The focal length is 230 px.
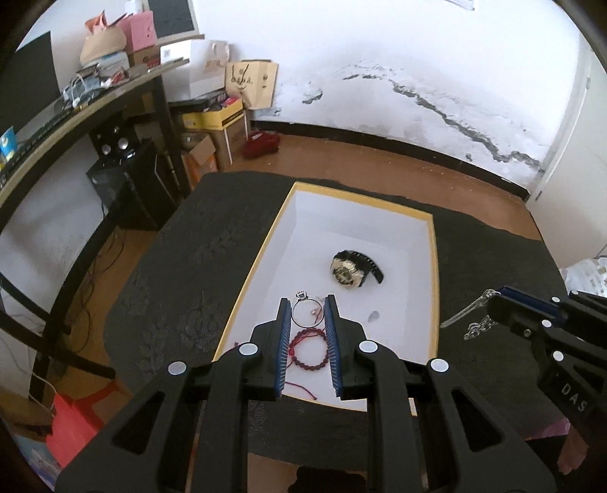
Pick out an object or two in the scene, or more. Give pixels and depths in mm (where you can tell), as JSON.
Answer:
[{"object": "silver ring", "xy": [306, 312]}, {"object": "red bead bracelet", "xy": [308, 351]}, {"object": "dark patterned cloth", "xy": [182, 266], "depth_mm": 399}, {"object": "red stool", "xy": [72, 429]}, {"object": "chain", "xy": [465, 310]}]

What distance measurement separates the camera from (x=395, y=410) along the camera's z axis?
0.159ft

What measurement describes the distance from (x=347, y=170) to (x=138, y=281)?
4.187 ft

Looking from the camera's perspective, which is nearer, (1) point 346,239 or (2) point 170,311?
(2) point 170,311

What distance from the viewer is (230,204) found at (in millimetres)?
501

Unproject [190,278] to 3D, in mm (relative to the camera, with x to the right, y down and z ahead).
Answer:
(-208, 59, 386)

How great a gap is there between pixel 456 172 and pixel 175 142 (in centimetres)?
184.8

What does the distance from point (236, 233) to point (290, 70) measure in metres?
1.360

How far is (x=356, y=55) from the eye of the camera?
3.454 ft

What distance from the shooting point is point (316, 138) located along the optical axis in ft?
5.218

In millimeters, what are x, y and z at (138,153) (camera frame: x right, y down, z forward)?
(-692, -384, 729)

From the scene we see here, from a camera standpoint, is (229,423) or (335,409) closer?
(229,423)

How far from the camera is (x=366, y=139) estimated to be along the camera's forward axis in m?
1.505

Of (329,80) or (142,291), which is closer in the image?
(142,291)

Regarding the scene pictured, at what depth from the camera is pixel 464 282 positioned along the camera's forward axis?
39.7 cm

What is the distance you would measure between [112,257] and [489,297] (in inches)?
54.33

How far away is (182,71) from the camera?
0.789 metres

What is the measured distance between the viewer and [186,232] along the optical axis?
447 millimetres
